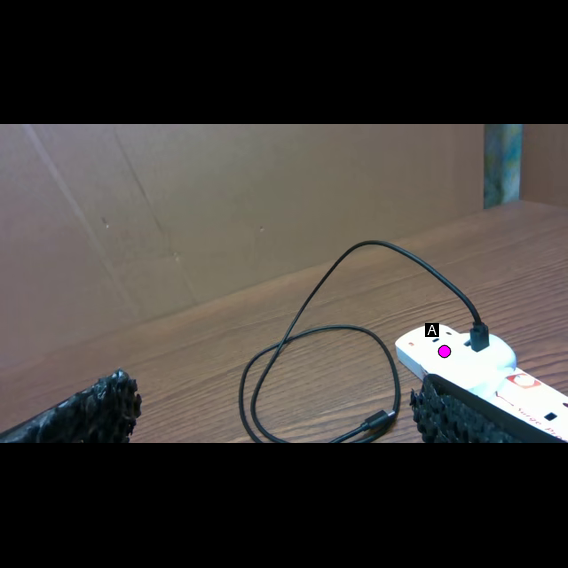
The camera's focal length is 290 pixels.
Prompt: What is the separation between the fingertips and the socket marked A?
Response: 0.219 meters.

